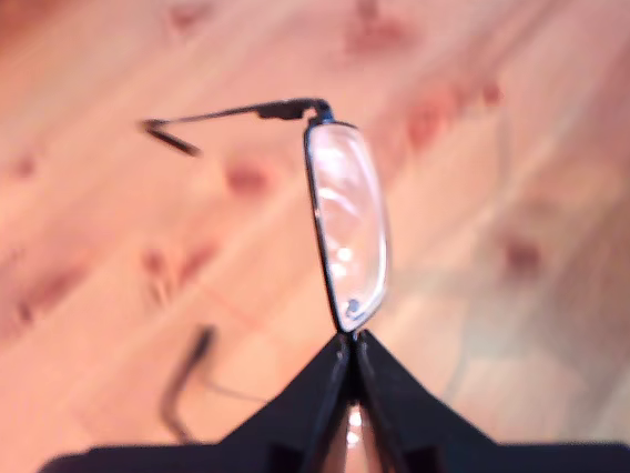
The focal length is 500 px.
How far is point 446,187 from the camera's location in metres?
0.27

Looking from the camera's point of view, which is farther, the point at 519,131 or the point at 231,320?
the point at 519,131

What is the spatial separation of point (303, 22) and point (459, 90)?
0.12m

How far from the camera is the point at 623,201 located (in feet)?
0.81

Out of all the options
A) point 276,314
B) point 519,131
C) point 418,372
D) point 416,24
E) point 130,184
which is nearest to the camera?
point 418,372

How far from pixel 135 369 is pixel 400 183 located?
0.539ft

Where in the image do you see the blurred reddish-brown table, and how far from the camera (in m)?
(550,131), 0.273 m

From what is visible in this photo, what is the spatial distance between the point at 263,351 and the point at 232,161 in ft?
0.38

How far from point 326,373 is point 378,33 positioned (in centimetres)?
27.3

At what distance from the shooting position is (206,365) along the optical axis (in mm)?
243

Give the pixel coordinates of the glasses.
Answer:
(348,225)

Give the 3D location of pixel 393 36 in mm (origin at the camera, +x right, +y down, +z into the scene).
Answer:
(50, -128, 321)

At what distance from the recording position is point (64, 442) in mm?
237

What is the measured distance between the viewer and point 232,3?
35.5cm

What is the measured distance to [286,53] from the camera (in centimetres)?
32.7

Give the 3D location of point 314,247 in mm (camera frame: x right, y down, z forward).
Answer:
(0, 6, 262)

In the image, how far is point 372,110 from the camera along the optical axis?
29.7 cm

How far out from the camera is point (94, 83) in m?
0.34

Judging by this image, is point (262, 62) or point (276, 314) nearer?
point (276, 314)
